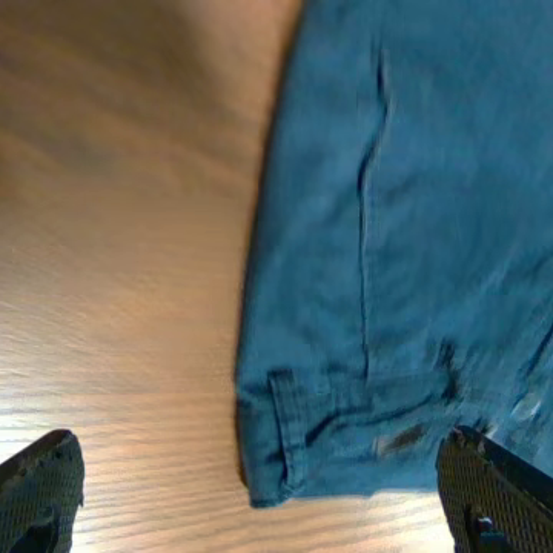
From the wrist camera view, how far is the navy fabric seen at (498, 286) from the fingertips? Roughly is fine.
26 centimeters
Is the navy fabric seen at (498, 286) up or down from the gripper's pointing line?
down
